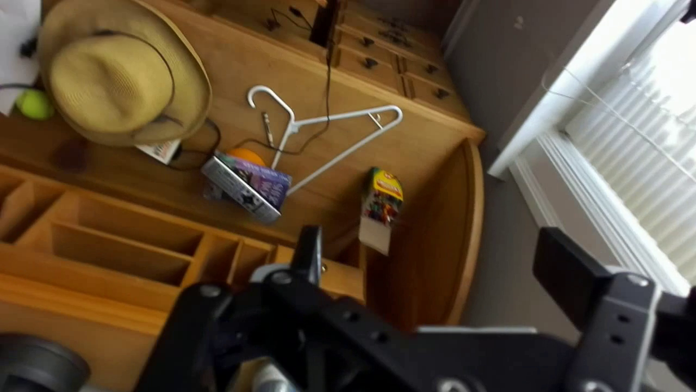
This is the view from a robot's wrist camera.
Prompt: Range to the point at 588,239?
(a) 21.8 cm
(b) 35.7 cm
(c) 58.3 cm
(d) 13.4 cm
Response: c

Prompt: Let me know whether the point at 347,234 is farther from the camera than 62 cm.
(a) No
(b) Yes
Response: b

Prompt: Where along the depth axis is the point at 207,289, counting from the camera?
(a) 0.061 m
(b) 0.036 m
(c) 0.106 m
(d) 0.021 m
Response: c

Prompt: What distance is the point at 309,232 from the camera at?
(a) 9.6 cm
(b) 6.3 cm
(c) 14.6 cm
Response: c

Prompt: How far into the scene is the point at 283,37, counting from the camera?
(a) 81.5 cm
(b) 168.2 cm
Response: a

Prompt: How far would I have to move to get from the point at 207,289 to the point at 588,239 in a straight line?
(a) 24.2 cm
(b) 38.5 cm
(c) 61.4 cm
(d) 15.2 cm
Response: c

